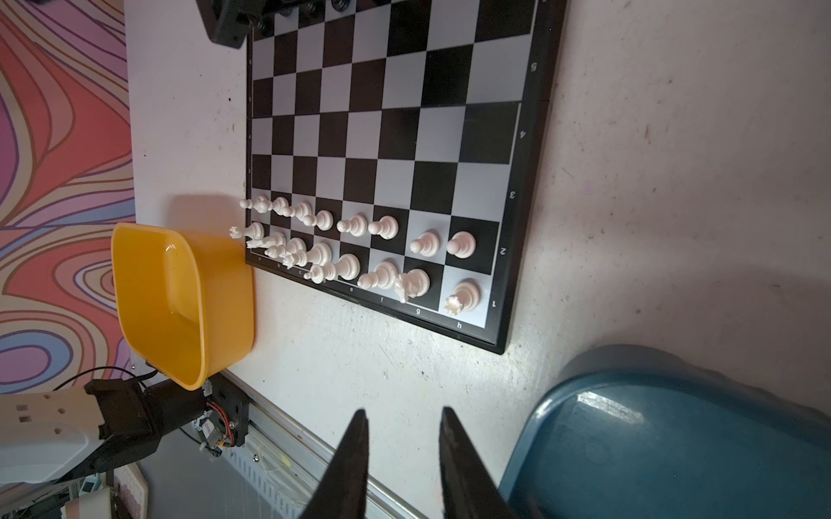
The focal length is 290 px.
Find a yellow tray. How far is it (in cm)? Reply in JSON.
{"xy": [180, 293], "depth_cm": 45.0}
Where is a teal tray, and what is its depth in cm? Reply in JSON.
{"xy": [674, 449], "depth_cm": 15.5}
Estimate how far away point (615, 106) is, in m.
0.156
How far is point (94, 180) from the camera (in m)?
0.509
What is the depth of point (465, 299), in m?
0.181
